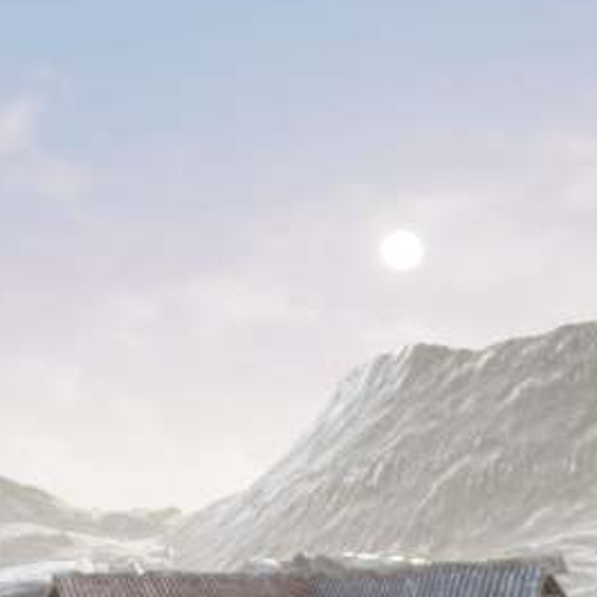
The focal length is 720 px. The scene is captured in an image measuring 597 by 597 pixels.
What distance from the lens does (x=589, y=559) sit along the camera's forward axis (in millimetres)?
67563

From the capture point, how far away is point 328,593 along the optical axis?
2007 centimetres

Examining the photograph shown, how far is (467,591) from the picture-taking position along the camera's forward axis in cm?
1725

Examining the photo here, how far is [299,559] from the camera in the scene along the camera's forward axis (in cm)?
3786

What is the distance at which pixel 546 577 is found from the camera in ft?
55.2

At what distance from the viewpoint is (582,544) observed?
7535 cm

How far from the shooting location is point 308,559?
3783cm

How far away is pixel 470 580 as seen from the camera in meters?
17.5
